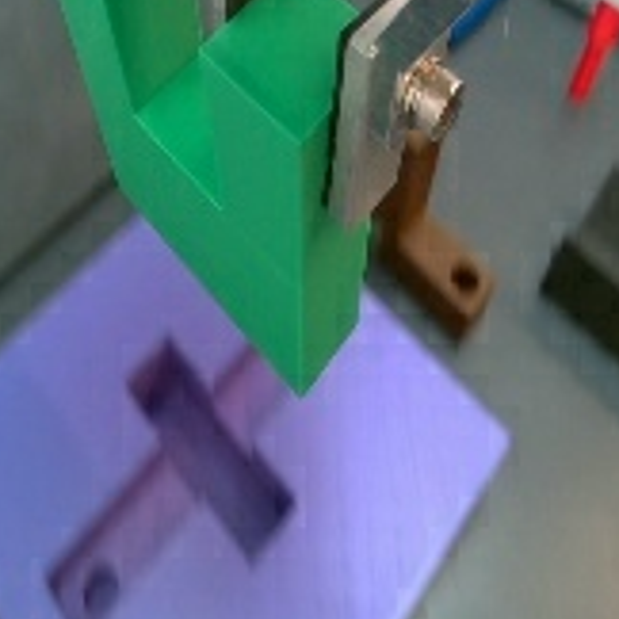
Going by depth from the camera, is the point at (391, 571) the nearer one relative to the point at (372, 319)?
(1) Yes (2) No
(1)
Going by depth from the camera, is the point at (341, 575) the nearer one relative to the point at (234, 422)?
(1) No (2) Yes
(2)
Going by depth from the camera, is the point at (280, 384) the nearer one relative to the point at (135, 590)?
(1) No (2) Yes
(1)
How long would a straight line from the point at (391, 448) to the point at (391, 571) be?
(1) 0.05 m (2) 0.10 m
(1)
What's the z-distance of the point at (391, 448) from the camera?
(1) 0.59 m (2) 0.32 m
(2)
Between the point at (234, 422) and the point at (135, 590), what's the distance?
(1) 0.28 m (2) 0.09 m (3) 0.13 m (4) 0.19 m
(2)
